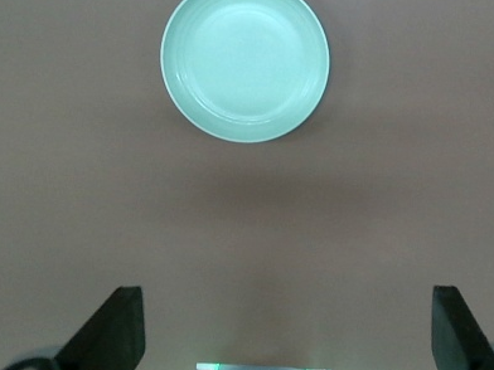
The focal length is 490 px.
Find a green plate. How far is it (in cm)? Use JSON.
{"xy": [245, 59], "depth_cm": 59.6}
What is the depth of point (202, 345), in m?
0.695
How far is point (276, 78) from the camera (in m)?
0.603
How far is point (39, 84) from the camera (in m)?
0.598
